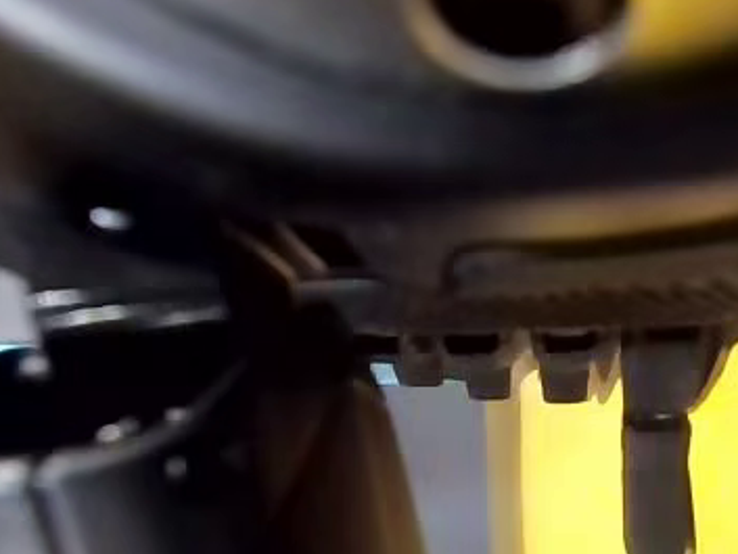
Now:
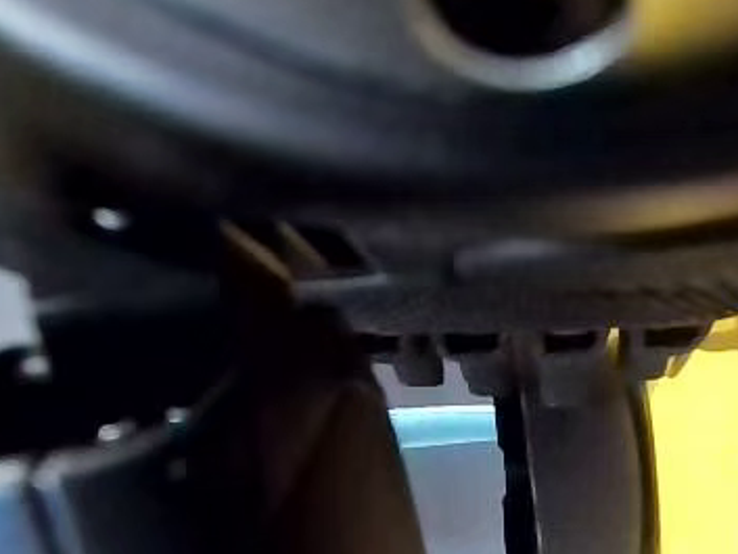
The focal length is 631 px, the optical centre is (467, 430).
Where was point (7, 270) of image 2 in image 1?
on the gripper
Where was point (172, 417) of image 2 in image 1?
on the gripper
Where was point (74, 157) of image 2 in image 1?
on the gripper
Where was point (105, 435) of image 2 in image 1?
on the gripper
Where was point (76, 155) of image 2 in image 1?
on the gripper
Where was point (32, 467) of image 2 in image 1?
on the gripper
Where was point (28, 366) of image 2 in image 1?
on the gripper
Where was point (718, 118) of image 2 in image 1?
on the gripper
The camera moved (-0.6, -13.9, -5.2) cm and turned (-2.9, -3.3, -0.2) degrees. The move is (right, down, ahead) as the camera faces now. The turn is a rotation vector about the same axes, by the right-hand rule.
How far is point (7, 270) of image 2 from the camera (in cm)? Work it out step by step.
Match in image 1: it moves with the camera, so can't triangulate
Estimated depth ≈ 6.3 cm
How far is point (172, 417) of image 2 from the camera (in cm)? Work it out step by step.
Match in image 1: it moves with the camera, so can't triangulate
Estimated depth ≈ 5.0 cm
